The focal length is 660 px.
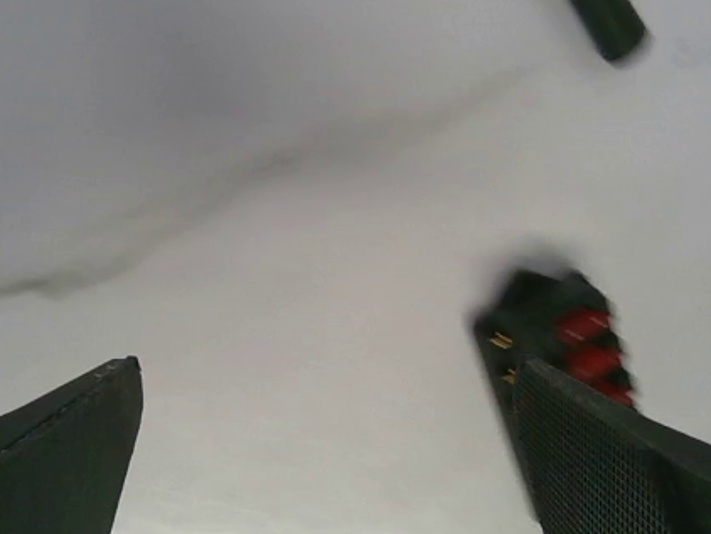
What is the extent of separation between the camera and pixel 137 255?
21.5cm

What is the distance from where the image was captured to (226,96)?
0.22 meters

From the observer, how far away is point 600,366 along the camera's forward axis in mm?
242

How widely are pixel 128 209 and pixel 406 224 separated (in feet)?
0.32

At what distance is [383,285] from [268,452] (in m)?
0.07

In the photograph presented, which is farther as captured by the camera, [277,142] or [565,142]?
[565,142]

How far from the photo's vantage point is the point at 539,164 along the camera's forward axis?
10.31 inches

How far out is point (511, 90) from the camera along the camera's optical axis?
0.839ft

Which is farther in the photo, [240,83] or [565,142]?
[565,142]

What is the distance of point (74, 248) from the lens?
0.21 meters

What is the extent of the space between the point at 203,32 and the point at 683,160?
0.20 m

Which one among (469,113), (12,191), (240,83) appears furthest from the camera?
(469,113)

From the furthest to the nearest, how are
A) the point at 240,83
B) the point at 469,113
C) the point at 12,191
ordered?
the point at 469,113
the point at 240,83
the point at 12,191

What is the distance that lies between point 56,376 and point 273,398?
0.07 metres

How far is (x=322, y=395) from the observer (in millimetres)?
237

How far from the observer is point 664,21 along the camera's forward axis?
0.908 feet

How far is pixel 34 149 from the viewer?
0.20 m

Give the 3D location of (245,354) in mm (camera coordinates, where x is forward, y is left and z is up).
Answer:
(228, 39, -31)

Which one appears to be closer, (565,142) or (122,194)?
(122,194)

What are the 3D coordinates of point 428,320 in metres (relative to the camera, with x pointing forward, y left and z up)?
(0.250, -0.027, -0.020)

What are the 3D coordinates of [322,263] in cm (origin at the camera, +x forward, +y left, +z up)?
(23.5, 1.2, 0.1)

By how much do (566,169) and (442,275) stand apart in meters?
0.07

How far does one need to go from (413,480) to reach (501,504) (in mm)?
41
